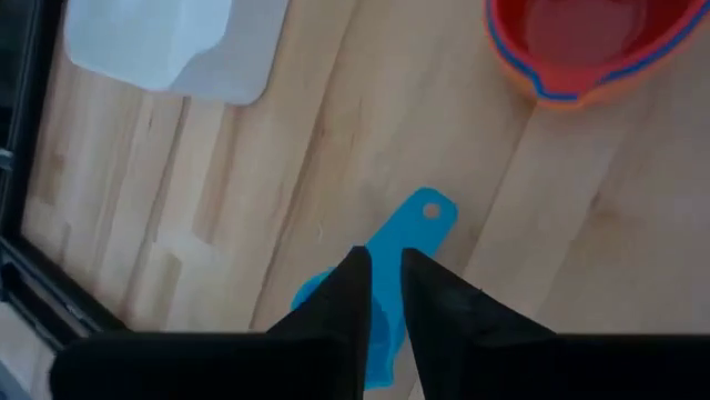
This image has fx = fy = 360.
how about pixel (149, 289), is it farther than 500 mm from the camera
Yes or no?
no
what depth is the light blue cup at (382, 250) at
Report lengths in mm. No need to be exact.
approximately 204 mm
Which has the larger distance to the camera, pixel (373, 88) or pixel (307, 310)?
pixel (373, 88)
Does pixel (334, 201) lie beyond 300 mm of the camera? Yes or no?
no
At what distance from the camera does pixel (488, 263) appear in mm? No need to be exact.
approximately 217 mm
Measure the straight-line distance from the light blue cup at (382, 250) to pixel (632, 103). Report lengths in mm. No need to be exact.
approximately 152 mm
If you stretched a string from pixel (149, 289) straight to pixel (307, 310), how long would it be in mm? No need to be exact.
approximately 347 mm
